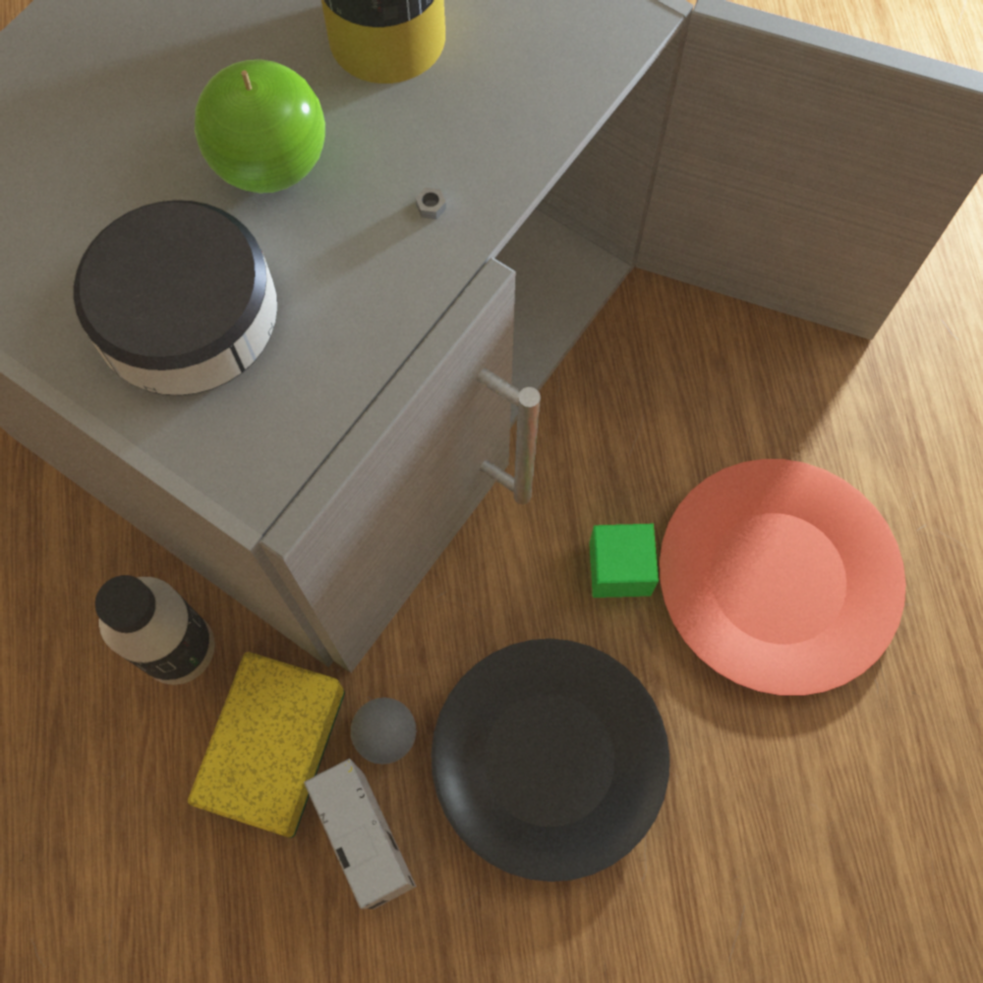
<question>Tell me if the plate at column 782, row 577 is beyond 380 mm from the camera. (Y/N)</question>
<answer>Y</answer>
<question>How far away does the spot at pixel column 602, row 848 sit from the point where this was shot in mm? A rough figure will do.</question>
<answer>Approximately 695 mm.</answer>
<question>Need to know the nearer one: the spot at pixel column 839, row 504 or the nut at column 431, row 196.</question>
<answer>The nut at column 431, row 196 is closer to the camera.</answer>
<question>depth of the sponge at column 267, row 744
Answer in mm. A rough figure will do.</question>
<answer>That's 697 mm.</answer>
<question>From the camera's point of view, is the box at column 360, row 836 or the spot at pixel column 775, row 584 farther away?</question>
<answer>The spot at pixel column 775, row 584, I'd say.</answer>
